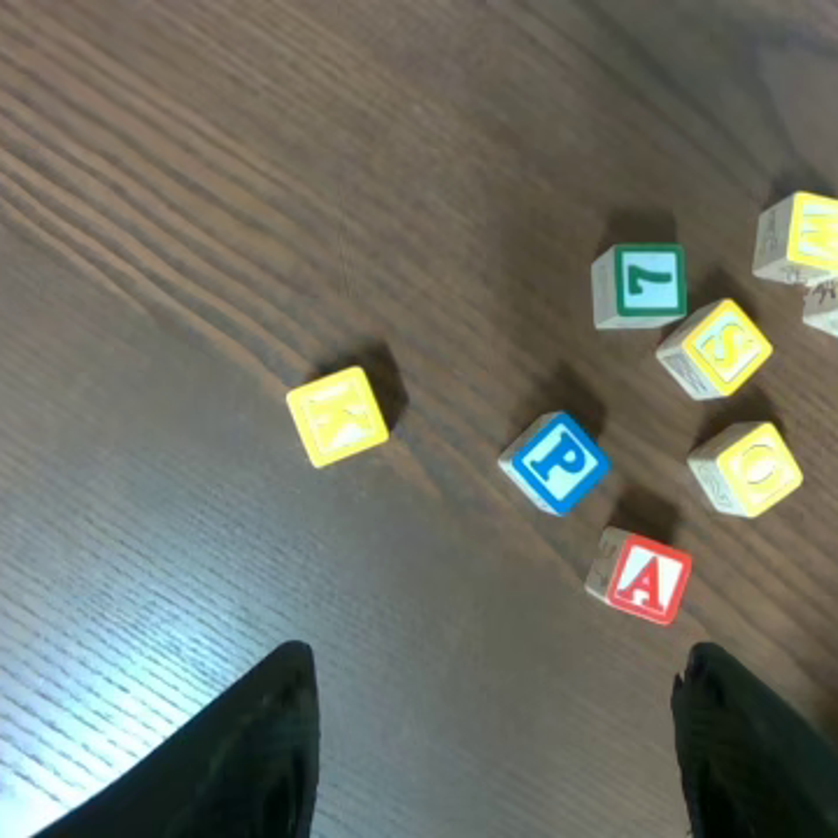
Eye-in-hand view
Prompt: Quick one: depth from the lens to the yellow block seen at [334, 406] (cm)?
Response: 28.1 centimetres

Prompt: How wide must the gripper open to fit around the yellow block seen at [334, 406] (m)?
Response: 0.031 metres

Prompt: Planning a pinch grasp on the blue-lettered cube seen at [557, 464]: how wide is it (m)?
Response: 0.034 metres

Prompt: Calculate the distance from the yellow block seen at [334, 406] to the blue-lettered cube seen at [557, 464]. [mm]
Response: 88 millimetres

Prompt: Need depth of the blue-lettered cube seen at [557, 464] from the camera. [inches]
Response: 11.6 inches

